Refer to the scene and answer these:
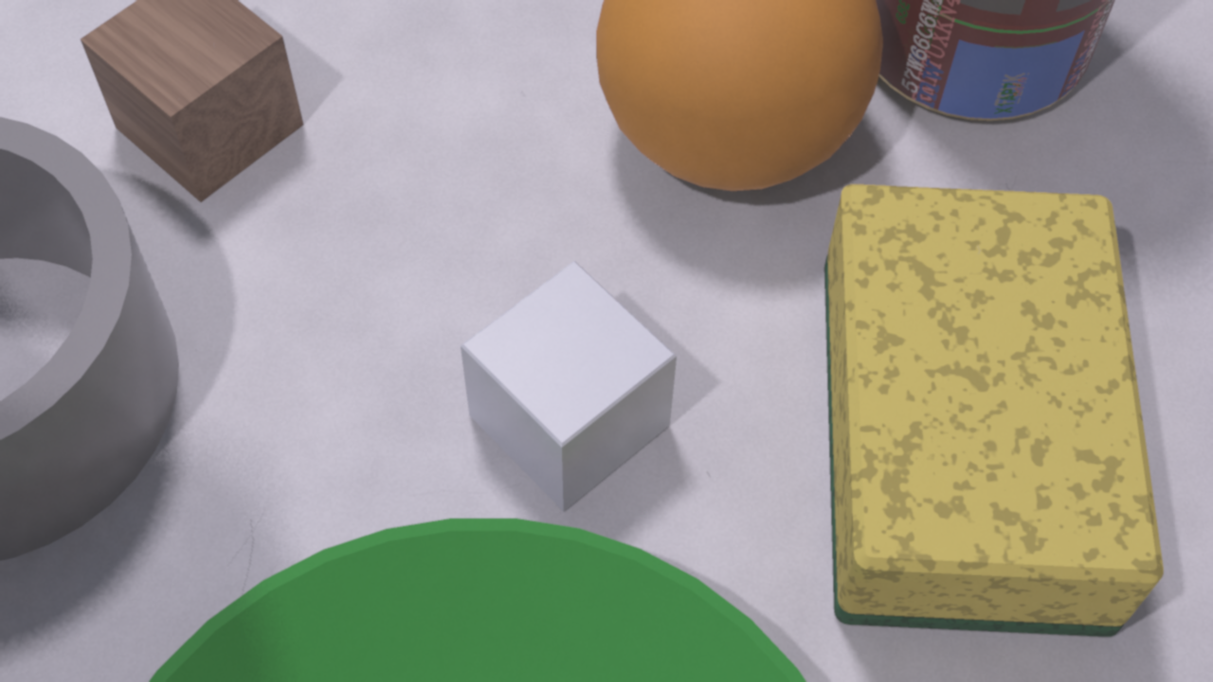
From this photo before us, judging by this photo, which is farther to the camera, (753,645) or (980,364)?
(980,364)

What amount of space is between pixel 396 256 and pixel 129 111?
0.077 meters

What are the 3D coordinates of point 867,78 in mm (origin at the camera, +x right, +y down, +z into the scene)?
(63, -63, 387)

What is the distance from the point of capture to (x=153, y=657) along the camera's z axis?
1.164 ft

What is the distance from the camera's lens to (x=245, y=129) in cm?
41.3

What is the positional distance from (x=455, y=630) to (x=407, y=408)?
2.49 inches

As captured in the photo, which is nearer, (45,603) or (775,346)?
(45,603)

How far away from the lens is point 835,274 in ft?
1.264

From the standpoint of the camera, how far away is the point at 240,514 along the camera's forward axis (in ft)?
1.222

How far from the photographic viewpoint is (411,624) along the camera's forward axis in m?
0.346

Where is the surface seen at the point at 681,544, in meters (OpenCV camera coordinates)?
(0.017, 0.047, 0.370)

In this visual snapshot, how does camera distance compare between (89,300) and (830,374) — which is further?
(830,374)

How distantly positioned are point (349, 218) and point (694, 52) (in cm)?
10.3

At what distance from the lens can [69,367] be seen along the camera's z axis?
1.105 ft

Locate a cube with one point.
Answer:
[569, 384]

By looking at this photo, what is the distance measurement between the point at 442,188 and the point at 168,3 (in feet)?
0.271

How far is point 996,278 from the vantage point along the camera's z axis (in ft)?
1.204

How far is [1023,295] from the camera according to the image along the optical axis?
365 mm
